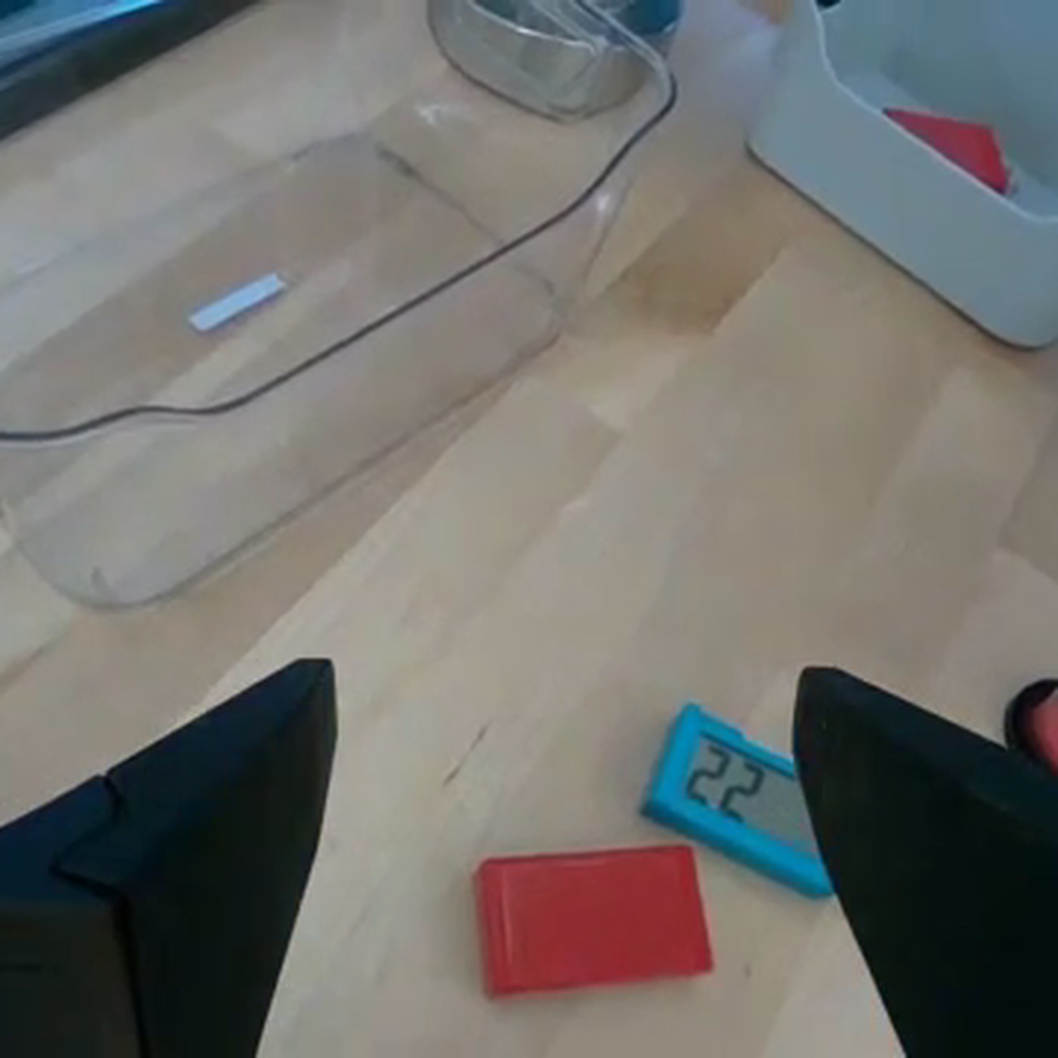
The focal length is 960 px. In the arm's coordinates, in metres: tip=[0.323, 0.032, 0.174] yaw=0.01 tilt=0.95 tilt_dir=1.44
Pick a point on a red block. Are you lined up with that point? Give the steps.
Red block: at (595, 918)
Spot straight below the gripper: (385, 970)
Gap right in the image ≈ 0.055 m
Gap up in the image ≈ 0.012 m
Image right, in the arm's axes = (cos(yaw), sin(yaw)) = (cos(0.01), sin(0.01)) = (1.000, 0.010)
Image up, in the arm's axes = (-sin(yaw), cos(yaw)) = (-0.010, 1.000)
Move = gap right × image right + gap up × image up = 0.055 × (1.000, 0.010) + 0.012 × (-0.010, 1.000) = (0.055, 0.013) m
Goal = tip + move = (0.323, 0.032) + (0.055, 0.013) = (0.378, 0.045) m
Length of the move = √(0.055² + 0.013²) = 0.057 m
Lined up (within 0.02 m)? 0.057 ≥ 0.02, so no
